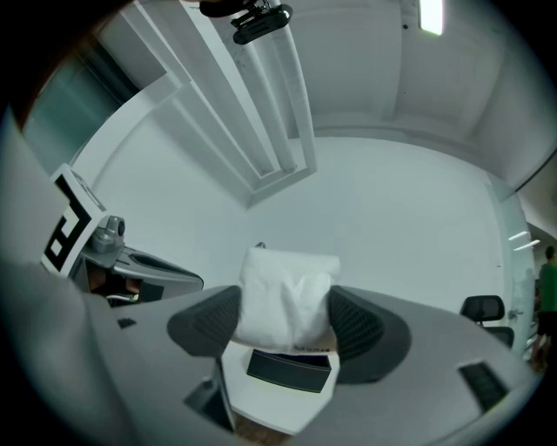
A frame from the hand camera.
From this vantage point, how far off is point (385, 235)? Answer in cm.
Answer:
69.3 centimeters
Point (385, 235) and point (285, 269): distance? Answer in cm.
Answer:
87.6 centimeters
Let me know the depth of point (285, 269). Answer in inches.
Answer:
4.0 inches
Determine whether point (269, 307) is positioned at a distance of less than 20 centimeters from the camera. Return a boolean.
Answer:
true
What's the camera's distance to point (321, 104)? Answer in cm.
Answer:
151.4 centimeters
